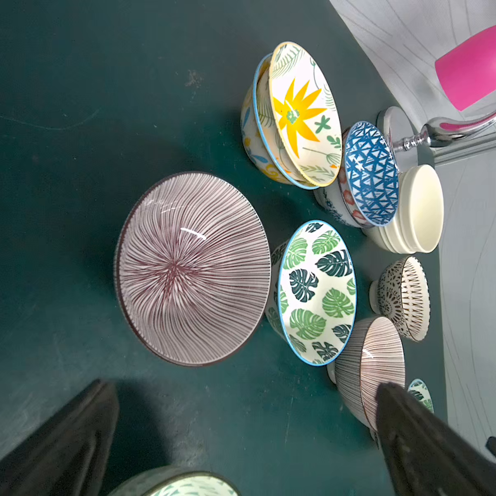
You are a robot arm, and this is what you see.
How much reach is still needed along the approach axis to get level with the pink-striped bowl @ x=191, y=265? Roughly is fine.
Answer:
12 centimeters along the approach axis.
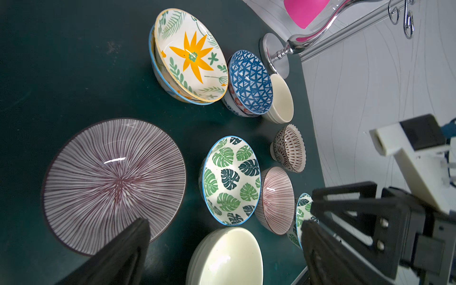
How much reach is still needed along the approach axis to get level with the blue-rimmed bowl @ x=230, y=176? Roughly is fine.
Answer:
17 centimeters along the approach axis.
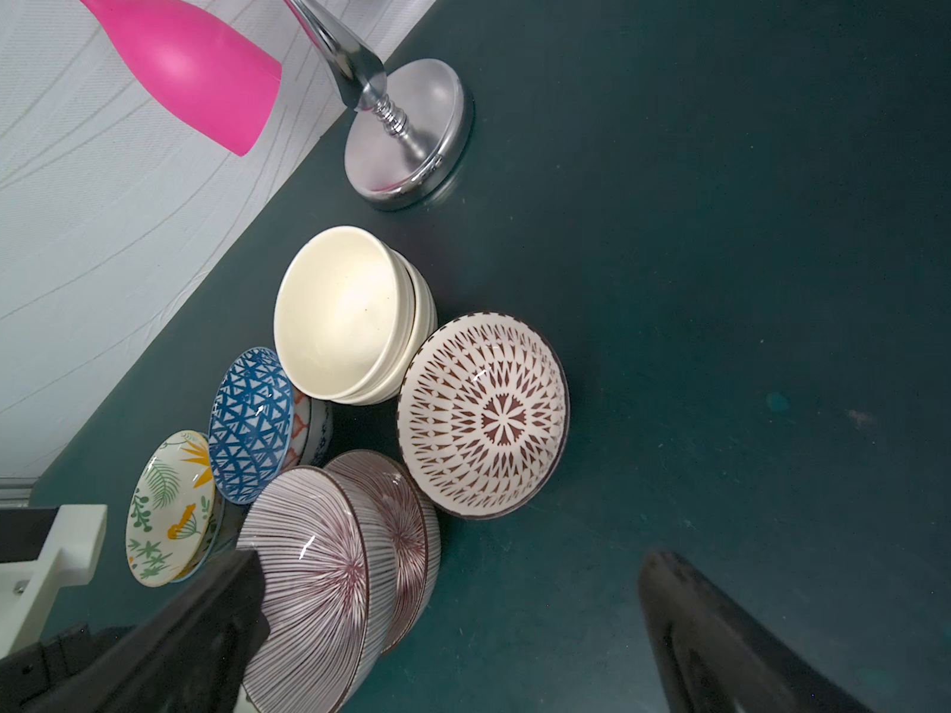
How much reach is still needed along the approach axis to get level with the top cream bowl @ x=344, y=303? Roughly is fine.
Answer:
25 centimeters along the approach axis.
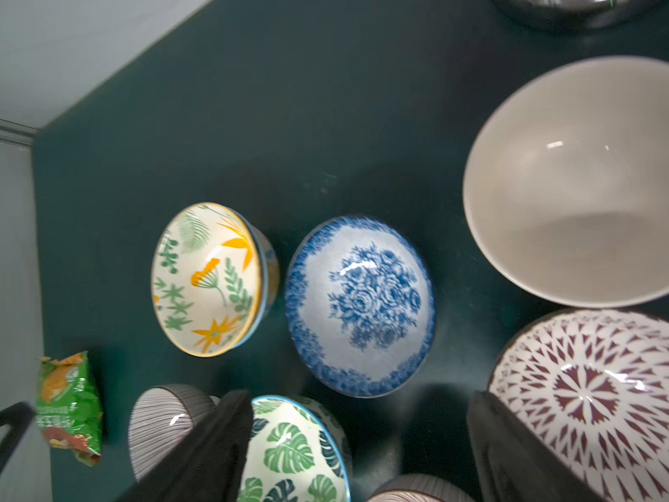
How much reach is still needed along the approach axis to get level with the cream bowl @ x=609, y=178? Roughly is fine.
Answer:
12 centimeters along the approach axis.
